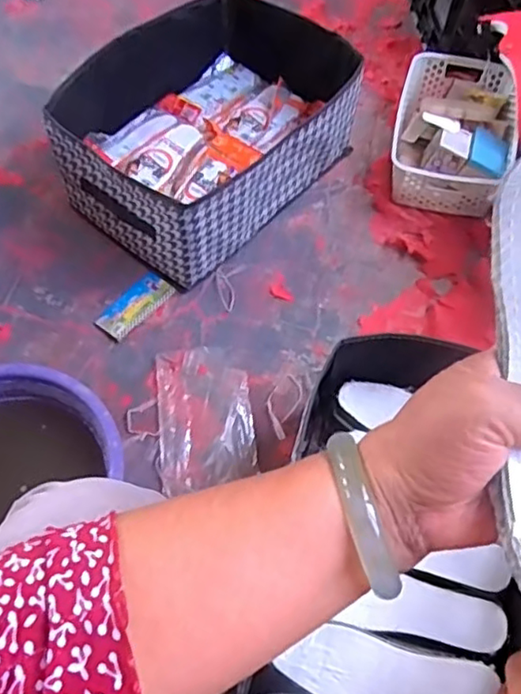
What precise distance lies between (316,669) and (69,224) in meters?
0.76

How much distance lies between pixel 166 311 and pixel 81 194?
0.23m

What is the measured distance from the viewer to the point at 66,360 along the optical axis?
916 millimetres

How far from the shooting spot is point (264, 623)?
0.25m

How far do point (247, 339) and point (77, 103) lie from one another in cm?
44.4

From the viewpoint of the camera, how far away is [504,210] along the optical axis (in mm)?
248

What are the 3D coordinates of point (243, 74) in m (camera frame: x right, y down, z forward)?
(-0.032, -0.498, 1.149)

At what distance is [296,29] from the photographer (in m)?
1.07

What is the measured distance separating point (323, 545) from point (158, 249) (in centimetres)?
72.5

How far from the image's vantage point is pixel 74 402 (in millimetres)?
790

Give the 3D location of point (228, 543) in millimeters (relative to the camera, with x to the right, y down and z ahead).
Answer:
(-13, 80, 252)

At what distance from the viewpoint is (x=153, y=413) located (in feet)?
2.83

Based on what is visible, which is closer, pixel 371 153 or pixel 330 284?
pixel 330 284

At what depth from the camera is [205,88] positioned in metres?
1.12

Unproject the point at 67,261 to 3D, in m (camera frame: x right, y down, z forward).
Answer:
(-0.305, -0.135, 0.989)

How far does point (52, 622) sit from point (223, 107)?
1.01 meters

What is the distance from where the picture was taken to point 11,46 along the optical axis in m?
1.23

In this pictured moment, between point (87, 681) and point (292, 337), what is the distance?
0.72 m

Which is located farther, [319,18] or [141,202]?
[319,18]

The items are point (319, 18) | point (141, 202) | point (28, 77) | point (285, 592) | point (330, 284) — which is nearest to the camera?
point (285, 592)

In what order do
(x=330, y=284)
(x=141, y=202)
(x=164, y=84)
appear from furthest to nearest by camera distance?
(x=164, y=84) > (x=330, y=284) > (x=141, y=202)

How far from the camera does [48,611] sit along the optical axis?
23.7cm

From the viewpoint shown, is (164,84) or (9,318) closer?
(9,318)
